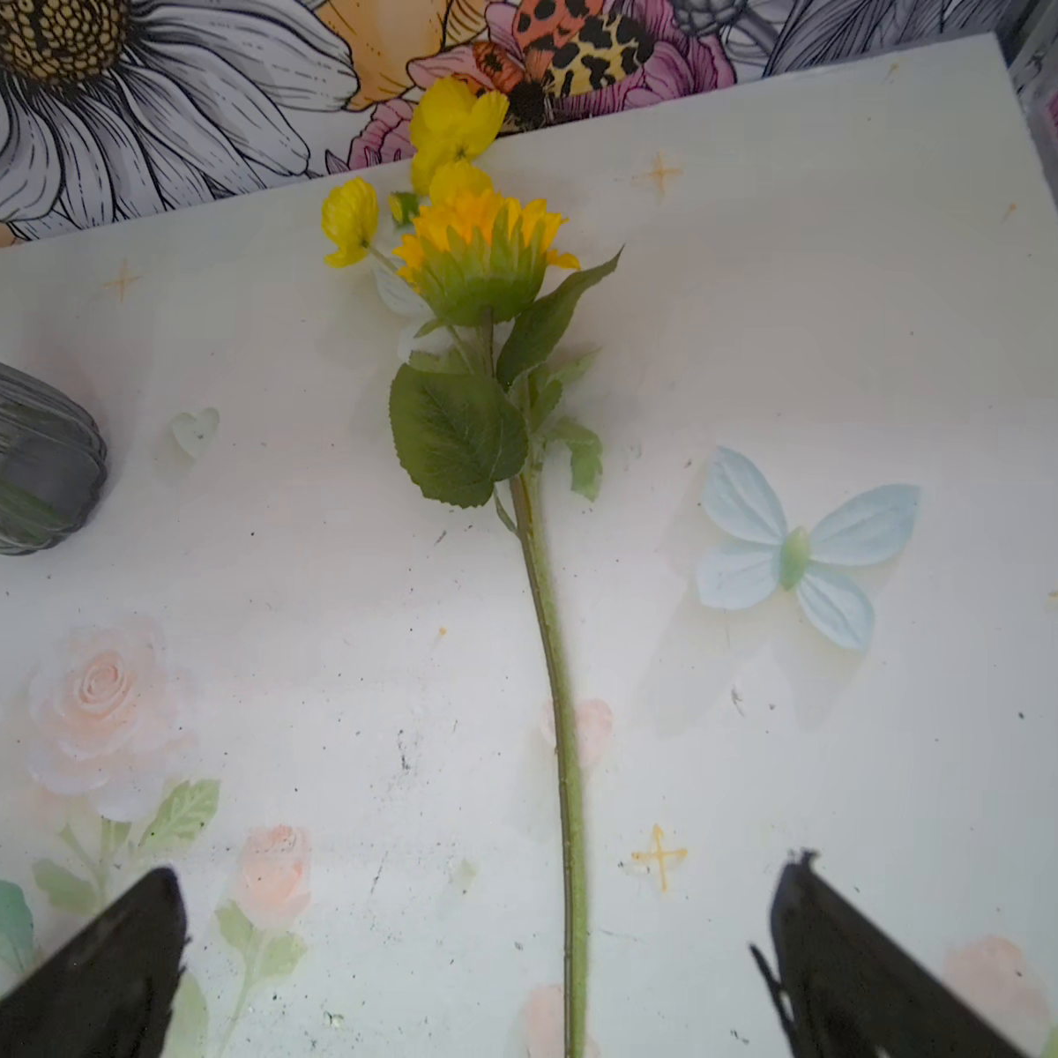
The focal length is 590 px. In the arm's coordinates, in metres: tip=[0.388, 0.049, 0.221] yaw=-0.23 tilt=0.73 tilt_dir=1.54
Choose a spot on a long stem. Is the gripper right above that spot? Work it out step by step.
Long stem: at (528, 516)
Where the gripper would land: (552, 770)
Offset right in the picture ≈ -0.011 m
Offset up in the picture ≈ 0.125 m
Picture right, in the arm's axes = (cos(yaw), sin(yaw)) = (cos(-0.23), sin(-0.23)) = (0.974, -0.228)
Picture up, in the arm's axes = (-sin(yaw), cos(yaw)) = (0.228, 0.974)
Move = offset right × picture right + offset up × picture up = -0.011 × (0.974, -0.228) + 0.125 × (0.228, 0.974) = (0.018, 0.124) m
Goal = tip + move = (0.388, 0.049) + (0.018, 0.124) = (0.406, 0.173) m
Length of the move = √(0.018² + 0.124²) = 0.125 m
Lined up (within 0.02 m)? 0.125 ≥ 0.02, so no
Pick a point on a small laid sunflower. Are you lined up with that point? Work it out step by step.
Small laid sunflower: at (475, 255)
Where the gripper would land: (552, 770)
Offset right in the picture ≈ -0.029 m
Offset up in the picture ≈ 0.232 m
Picture right, in the arm's axes = (cos(yaw), sin(yaw)) = (cos(-0.23), sin(-0.23)) = (0.974, -0.228)
Picture up, in the arm's axes = (-sin(yaw), cos(yaw)) = (0.228, 0.974)
Move = offset right × picture right + offset up × picture up = -0.029 × (0.974, -0.228) + 0.232 × (0.228, 0.974) = (0.025, 0.233) m
Goal = tip + move = (0.388, 0.049) + (0.025, 0.233) = (0.413, 0.282) m
Length of the move = √(0.025² + 0.233²) = 0.234 m
Lined up (within 0.02 m)? 0.234 ≥ 0.02, so no
